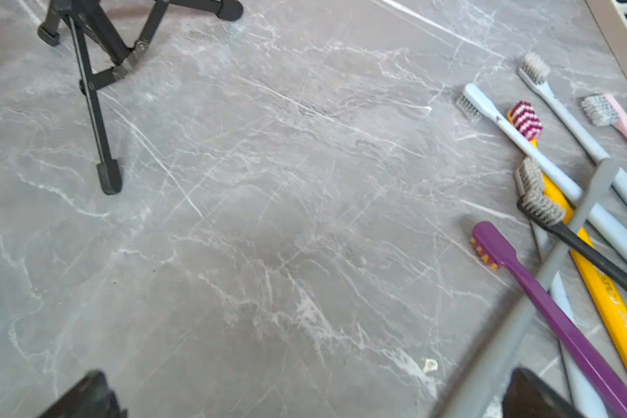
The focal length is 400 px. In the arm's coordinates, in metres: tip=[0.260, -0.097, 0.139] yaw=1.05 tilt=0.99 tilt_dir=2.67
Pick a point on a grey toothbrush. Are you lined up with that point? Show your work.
Grey toothbrush: pixel (508, 328)
Where the gripper would land, going straight down: (330, 402)
Offset right in the image ~ 0.094 m
Offset up in the image ~ 0.031 m
Image right, in the arm's axes = (cos(yaw), sin(yaw)) = (cos(1.05), sin(1.05)) = (0.498, 0.867)
Image up, in the arm's axes = (-sin(yaw), cos(yaw)) = (-0.867, 0.498)
Move = offset right * image right + offset up * image up = 0.094 * (0.498, 0.867) + 0.031 * (-0.867, 0.498) = (0.020, 0.097) m
Target = tip + move = (0.260, -0.097) + (0.020, 0.097) = (0.280, 0.000) m
Length of the move = sqrt(0.020**2 + 0.097**2) = 0.099 m
Lined up (within 0.02 m)? 0.099 >= 0.02, so no
